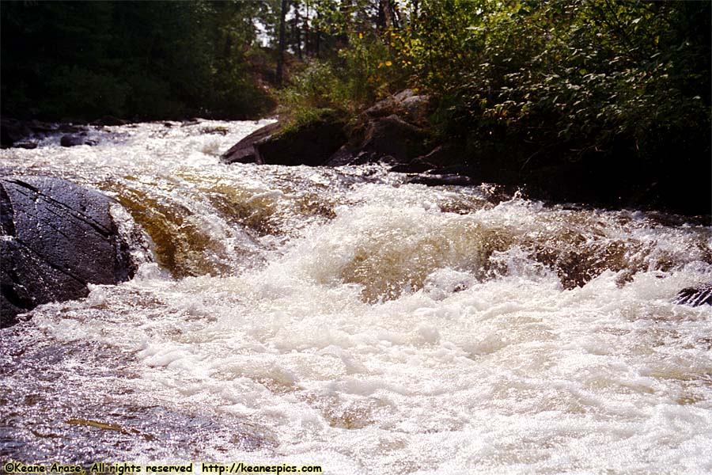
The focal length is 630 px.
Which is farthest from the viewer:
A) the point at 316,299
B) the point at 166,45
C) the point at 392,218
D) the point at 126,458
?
the point at 166,45

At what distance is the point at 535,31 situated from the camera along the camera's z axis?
26.8 feet

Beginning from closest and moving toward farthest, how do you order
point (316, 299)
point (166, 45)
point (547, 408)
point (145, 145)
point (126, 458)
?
point (126, 458)
point (547, 408)
point (316, 299)
point (145, 145)
point (166, 45)

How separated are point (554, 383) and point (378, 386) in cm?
93

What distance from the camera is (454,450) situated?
273 cm

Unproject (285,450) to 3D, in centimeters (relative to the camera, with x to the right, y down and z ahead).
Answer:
(-31, 92, 273)

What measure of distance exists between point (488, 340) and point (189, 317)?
214cm

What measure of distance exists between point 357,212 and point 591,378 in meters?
3.88

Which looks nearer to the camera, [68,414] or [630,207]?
[68,414]

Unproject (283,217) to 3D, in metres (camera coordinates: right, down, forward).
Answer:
(-0.80, -0.22, 7.02)

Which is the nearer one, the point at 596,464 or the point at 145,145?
the point at 596,464

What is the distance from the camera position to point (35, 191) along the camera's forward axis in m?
5.85

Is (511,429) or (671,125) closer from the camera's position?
(511,429)

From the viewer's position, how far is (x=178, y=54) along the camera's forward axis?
2280 centimetres

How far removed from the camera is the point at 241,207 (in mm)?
7199

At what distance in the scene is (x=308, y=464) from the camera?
262 centimetres

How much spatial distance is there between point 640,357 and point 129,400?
2.82m

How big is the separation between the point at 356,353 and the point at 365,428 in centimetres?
100

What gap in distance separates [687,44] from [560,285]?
8.47ft

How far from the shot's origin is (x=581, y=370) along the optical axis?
3508mm

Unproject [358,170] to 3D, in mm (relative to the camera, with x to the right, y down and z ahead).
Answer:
(39, -953, 9031)

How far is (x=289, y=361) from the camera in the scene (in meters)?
3.81

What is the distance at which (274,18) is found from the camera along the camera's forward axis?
39.6 meters
